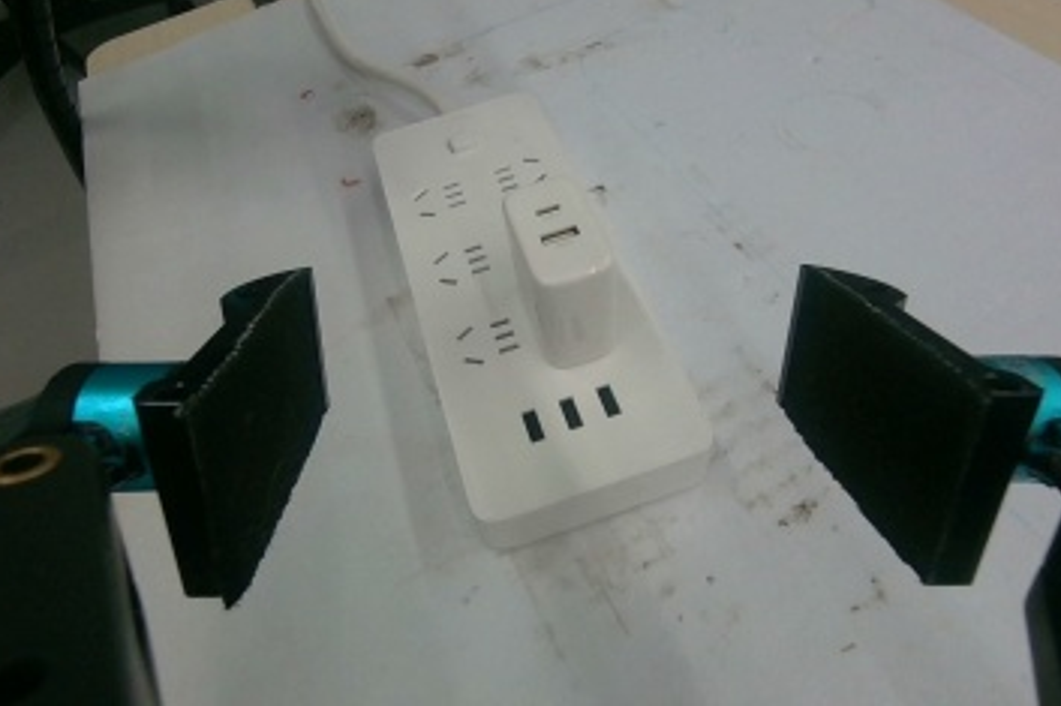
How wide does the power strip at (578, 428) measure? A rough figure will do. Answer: About 8 centimeters.
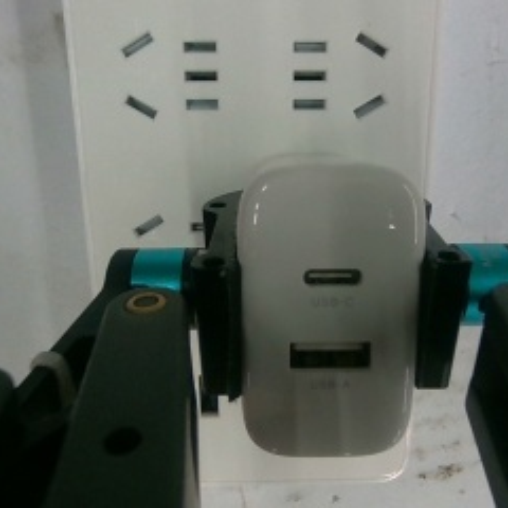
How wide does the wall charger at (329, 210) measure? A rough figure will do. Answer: About 3 centimeters.
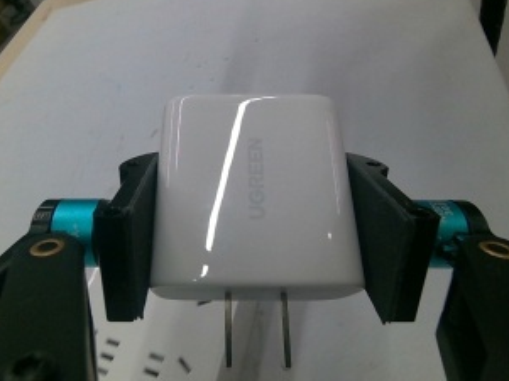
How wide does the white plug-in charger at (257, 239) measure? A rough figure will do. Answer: About 5 centimeters.
